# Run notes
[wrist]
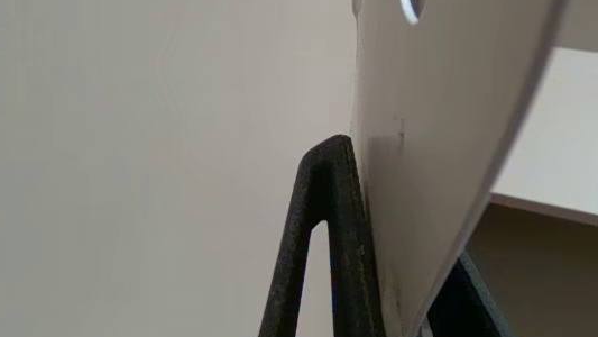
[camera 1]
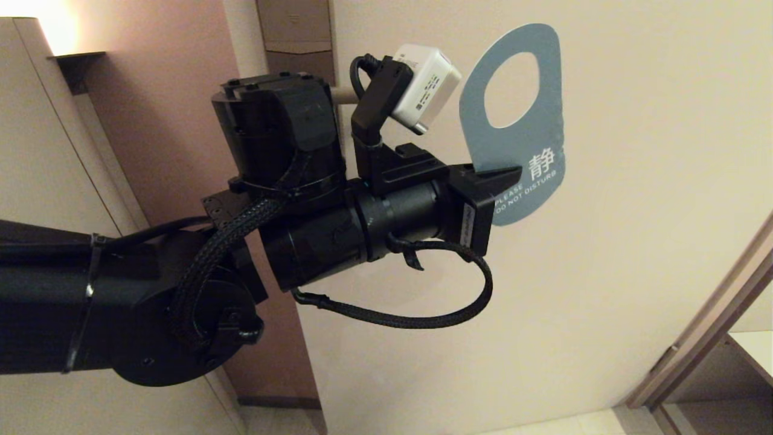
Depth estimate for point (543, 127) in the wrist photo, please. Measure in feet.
3.7
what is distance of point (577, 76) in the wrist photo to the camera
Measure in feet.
4.0
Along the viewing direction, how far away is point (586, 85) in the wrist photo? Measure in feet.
3.9
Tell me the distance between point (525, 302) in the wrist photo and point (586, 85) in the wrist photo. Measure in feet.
1.3
